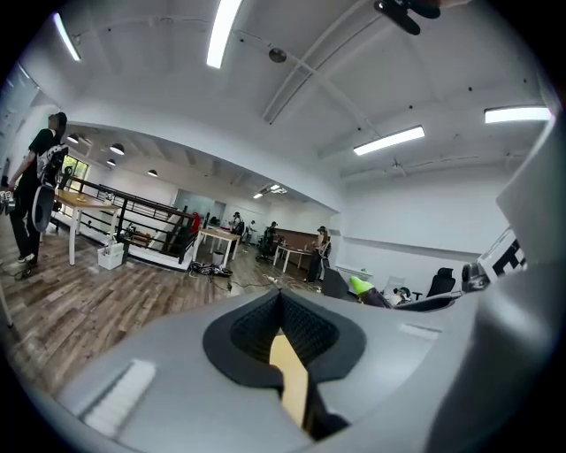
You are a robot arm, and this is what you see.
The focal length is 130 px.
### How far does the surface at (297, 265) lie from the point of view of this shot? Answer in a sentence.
The surface at (297, 265) is at a depth of 18.0 ft.

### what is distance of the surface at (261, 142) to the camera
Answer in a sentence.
The camera sees the surface at (261, 142) at a depth of 8.7 ft.

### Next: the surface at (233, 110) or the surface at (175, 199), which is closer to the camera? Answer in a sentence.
From the camera's viewpoint, the closer of the surface at (233, 110) and the surface at (175, 199) is the surface at (233, 110).

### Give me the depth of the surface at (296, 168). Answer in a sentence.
From where the picture was taken, the surface at (296, 168) is about 10.2 ft away.

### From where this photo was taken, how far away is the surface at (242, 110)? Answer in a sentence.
From the lens, the surface at (242, 110) is about 7.8 ft away.

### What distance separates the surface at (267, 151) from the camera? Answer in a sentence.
Looking through the camera, the surface at (267, 151) is about 8.9 ft away.

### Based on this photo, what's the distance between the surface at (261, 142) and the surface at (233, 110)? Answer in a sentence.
From the surface at (261, 142) to the surface at (233, 110) it is 3.3 ft.

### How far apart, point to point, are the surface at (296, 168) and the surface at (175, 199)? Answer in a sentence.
A straight line from the surface at (296, 168) to the surface at (175, 199) would be 16.3 ft long.

